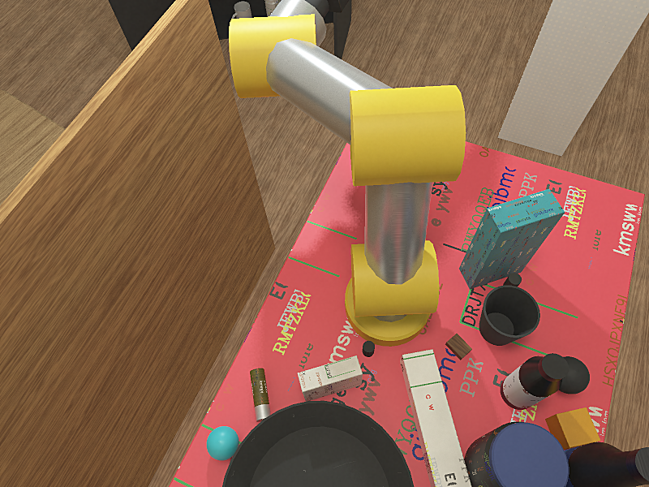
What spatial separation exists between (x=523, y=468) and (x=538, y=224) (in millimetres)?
290

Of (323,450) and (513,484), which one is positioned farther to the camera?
(323,450)

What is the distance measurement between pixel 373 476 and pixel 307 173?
137.4 cm

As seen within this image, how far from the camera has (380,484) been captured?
65.0cm

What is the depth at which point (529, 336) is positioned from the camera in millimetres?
739

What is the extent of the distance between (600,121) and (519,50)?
0.47 meters

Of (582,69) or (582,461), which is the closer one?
(582,461)

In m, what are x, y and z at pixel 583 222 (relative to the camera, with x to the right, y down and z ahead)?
(0.429, -0.034, 0.825)

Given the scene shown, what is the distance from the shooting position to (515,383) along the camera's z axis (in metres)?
0.64

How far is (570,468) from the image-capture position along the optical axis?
1.779 ft

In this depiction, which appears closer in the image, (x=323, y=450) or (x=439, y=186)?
(x=323, y=450)

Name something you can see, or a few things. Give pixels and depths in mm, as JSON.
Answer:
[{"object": "bottle", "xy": [534, 381], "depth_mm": 597}, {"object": "ball", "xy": [222, 443], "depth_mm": 645}, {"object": "box", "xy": [509, 237], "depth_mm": 642}, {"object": "cup", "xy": [508, 315], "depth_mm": 746}]

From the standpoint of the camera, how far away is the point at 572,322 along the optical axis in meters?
0.75

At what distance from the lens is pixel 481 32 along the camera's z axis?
2224 millimetres

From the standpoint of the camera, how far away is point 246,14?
2229mm

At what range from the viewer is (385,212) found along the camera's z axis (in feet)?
1.81

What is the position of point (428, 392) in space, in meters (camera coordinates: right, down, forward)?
(0.140, 0.200, 0.671)

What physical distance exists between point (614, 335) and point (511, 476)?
327 millimetres
